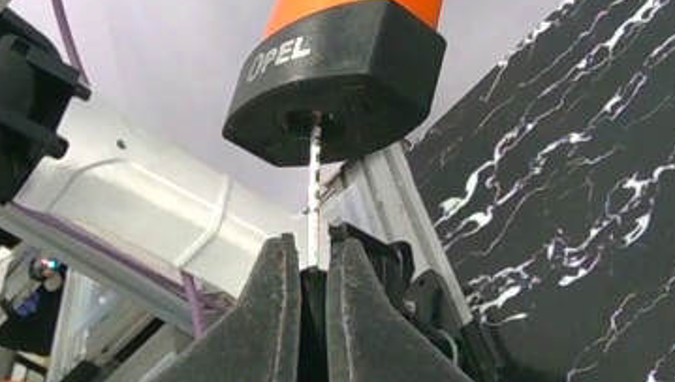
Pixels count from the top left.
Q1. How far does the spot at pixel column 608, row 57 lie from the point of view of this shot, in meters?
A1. about 0.672 m

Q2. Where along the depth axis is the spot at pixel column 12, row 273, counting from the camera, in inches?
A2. about 55.9 in

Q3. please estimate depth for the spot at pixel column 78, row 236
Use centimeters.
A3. about 82.2 cm

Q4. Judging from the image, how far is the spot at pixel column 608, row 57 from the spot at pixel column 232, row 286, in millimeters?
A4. about 376 mm

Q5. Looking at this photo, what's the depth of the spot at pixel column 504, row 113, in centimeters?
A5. about 73.6 cm

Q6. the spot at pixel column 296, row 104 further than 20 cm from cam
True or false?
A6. false

